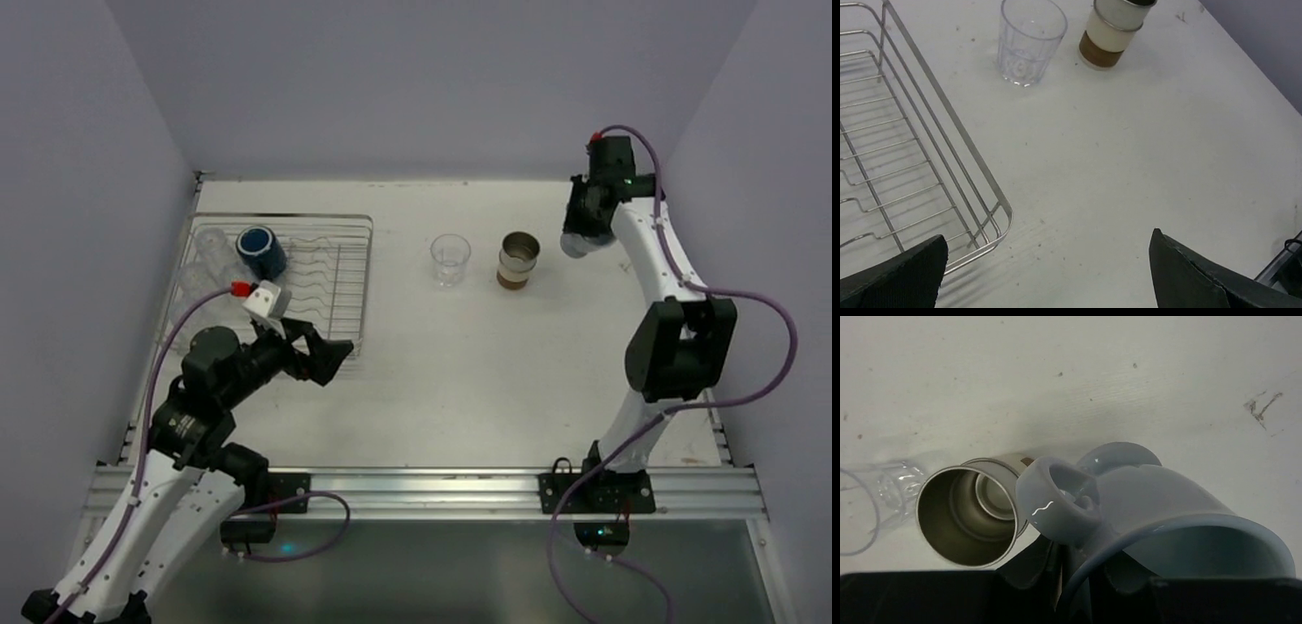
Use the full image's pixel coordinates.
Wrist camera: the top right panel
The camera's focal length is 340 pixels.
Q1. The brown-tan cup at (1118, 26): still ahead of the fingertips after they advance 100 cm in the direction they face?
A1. No.

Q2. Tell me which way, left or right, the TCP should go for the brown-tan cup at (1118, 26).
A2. Easy: right.

